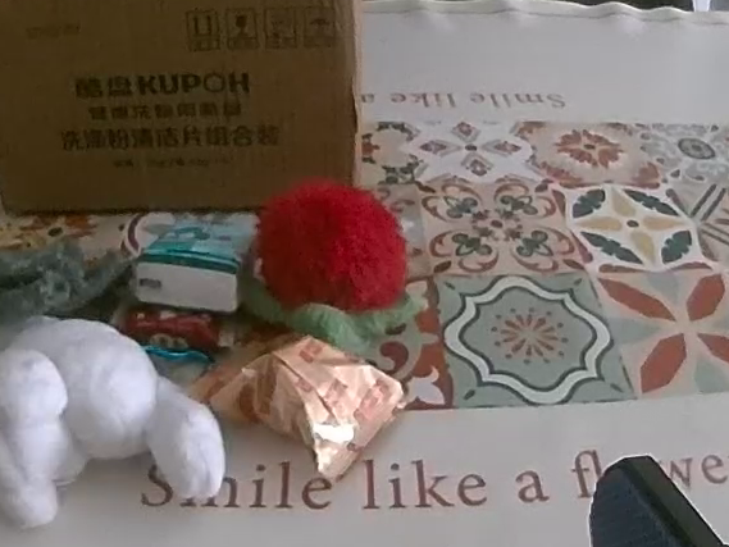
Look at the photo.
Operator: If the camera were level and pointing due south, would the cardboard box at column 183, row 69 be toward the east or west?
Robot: East
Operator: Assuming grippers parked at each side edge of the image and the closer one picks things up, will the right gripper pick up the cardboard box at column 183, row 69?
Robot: No
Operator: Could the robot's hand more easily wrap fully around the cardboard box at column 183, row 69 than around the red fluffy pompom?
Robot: No
